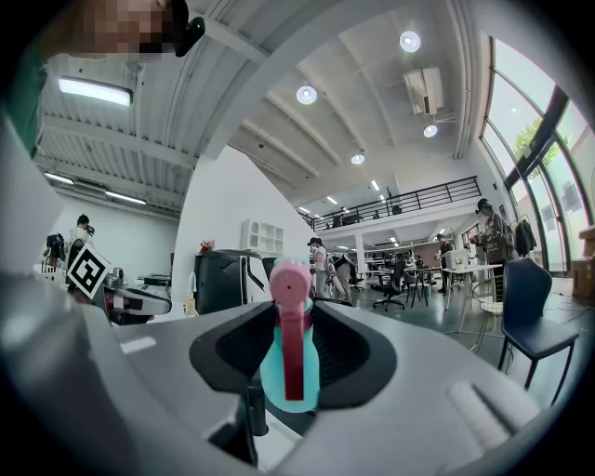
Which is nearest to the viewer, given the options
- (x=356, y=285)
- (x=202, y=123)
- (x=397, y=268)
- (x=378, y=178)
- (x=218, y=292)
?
(x=218, y=292)

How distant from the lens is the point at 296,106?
3.796 m

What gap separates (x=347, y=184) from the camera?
20.192 feet

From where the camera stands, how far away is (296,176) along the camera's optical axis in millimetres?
7159

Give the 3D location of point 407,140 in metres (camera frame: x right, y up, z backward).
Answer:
(4.508, 3.717, -4.168)

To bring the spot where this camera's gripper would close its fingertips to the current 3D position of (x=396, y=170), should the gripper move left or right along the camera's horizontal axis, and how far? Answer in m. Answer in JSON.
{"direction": "right", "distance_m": 4.050}

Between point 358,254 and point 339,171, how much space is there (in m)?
4.036

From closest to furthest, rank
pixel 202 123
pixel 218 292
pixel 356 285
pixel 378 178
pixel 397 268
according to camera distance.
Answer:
pixel 218 292 < pixel 202 123 < pixel 397 268 < pixel 356 285 < pixel 378 178

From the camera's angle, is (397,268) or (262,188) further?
(262,188)

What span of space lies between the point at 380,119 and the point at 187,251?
21.451ft

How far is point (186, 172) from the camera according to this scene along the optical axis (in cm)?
218.0

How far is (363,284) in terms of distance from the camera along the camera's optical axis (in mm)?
4466

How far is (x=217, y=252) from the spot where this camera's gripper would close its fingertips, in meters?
1.364

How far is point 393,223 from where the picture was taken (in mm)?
4433

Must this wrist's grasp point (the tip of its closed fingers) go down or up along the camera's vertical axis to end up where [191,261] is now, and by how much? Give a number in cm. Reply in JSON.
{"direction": "down", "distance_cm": 28.0}

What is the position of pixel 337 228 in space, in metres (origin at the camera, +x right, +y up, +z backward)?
(1.806, 0.203, -5.889)

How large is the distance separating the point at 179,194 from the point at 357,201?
8027mm

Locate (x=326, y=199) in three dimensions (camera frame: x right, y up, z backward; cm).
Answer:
(173.0, 187.8, -765.0)

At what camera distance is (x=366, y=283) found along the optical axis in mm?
4547

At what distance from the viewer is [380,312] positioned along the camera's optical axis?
210.3cm

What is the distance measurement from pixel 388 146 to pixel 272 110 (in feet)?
15.951

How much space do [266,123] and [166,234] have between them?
16.431 ft

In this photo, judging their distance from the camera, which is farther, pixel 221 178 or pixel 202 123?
pixel 221 178

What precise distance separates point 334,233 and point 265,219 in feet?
12.223

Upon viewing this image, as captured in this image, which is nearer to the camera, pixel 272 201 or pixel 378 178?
pixel 272 201

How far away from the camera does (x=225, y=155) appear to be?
256.9cm

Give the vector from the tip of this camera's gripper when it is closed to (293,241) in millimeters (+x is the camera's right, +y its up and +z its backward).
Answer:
(-59, -164, -3549)
